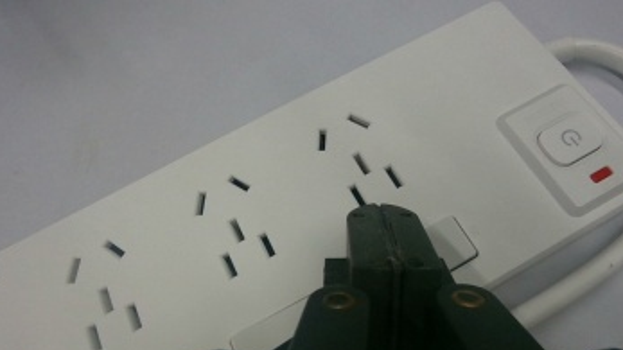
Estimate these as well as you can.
Prompt: From the camera's view, which of left or right makes the statement 'the white power strip at (460, 131) lies to the ___ of the power button at (570, 139)' true?
[A] right [B] left
Response: [B]

Prompt: From which side should air be blown at the power button at (570, 139) to move it away from the photo's middle, right or left?
[A] right [B] left
Response: [B]

